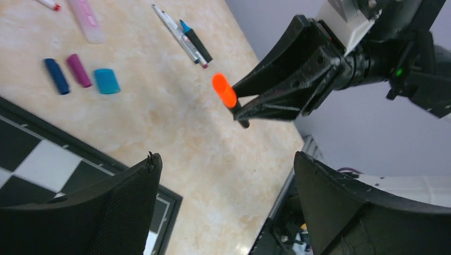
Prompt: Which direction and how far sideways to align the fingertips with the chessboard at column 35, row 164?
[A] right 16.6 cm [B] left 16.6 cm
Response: B

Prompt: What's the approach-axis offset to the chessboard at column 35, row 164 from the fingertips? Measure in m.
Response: 0.020 m.

